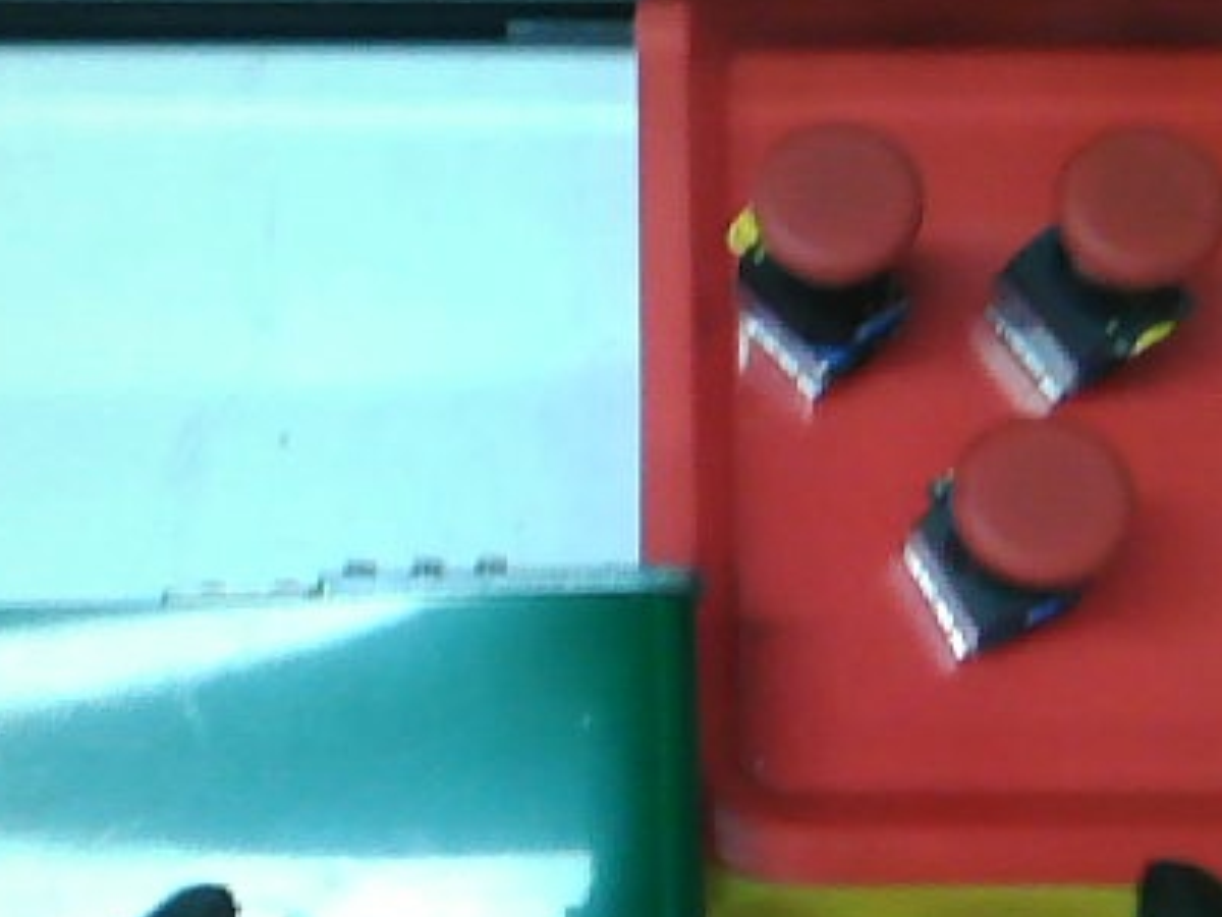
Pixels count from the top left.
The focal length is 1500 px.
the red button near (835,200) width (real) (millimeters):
35
